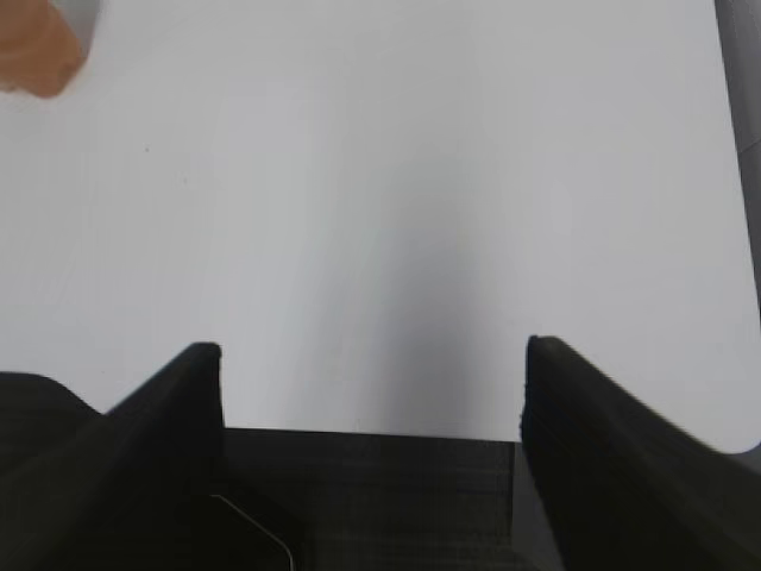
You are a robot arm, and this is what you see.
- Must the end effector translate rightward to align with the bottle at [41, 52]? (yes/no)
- no
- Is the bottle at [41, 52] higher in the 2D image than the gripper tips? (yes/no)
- yes
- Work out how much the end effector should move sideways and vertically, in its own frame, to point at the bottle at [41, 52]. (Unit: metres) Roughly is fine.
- 0.20 m to the left, 0.04 m up
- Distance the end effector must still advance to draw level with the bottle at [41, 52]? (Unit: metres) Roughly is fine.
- about 0.28 m
